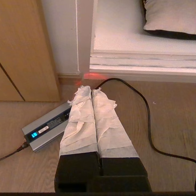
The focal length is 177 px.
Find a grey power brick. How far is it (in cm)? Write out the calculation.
Position in the image: (46, 131)
Edges: (43, 115), (56, 136)
Size in pixels = sqrt((56 - 43)^2 + (136 - 115)^2) = 25 px
True size ≈ 10.0 cm
Depth = focal length * true size / size in pixels = 177 * 10.0 / 25 = 70.8 cm
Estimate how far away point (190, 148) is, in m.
0.69
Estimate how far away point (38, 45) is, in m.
0.47
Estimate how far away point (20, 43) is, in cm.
46.7
